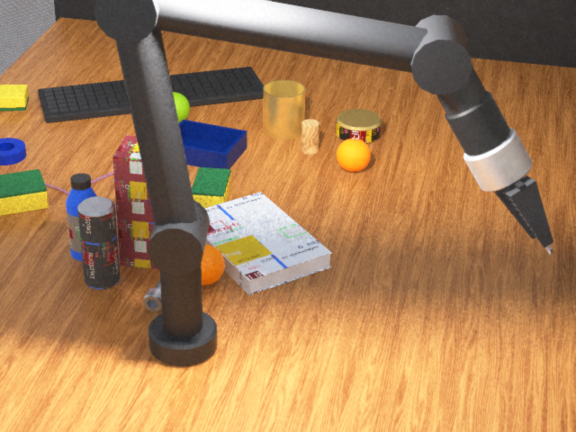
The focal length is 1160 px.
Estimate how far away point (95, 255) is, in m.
1.675
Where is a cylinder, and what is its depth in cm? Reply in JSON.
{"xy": [310, 137], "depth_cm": 206.7}
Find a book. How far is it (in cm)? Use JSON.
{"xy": [263, 244], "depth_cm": 177.7}
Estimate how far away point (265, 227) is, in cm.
182.0
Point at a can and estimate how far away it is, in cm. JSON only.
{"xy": [99, 242], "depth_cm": 166.4}
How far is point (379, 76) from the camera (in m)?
2.378
